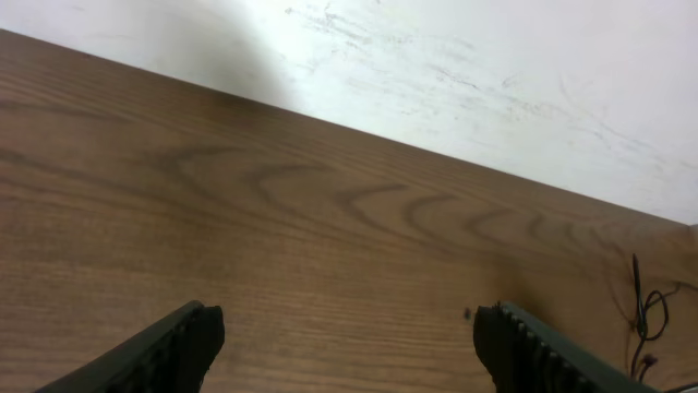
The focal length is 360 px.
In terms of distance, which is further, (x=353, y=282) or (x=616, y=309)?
(x=616, y=309)

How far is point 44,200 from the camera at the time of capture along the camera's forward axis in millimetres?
303

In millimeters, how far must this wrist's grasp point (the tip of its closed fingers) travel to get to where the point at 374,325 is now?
324

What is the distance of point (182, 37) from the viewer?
338 millimetres

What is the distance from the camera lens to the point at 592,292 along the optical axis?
590 millimetres

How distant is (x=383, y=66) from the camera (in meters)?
0.368

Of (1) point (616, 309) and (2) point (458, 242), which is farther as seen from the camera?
(1) point (616, 309)

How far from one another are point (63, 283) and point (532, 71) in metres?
0.482

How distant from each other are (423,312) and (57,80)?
461 millimetres

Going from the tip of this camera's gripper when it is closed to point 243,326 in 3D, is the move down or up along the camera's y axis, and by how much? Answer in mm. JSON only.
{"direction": "down", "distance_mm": 91}

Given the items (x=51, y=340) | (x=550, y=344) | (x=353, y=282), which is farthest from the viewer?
(x=353, y=282)

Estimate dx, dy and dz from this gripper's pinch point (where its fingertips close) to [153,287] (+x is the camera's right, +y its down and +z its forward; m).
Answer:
(-0.178, 0.048, 0.222)

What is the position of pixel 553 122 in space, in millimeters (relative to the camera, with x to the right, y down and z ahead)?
(262, -96, 456)

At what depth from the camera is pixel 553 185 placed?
2.070 feet

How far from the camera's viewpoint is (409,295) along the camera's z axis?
0.432 m

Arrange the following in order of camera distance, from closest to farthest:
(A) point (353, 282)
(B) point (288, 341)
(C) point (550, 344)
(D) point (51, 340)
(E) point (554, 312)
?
1. (C) point (550, 344)
2. (D) point (51, 340)
3. (B) point (288, 341)
4. (A) point (353, 282)
5. (E) point (554, 312)

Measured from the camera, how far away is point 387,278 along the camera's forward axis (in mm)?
426

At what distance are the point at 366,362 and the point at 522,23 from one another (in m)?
0.367

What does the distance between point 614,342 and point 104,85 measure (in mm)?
795

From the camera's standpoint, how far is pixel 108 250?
311 millimetres

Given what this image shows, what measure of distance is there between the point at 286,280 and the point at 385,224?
0.478 ft

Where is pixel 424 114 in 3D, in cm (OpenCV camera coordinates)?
(9.2, -10.3, 44.3)

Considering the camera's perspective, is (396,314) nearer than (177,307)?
No

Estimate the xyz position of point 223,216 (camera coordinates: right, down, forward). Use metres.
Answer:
(-0.132, 0.020, 0.365)

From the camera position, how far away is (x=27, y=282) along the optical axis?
0.281 m

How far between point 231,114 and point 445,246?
1.051 feet

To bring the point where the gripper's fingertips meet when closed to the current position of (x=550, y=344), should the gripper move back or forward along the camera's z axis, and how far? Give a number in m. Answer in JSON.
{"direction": "back", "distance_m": 0.026}
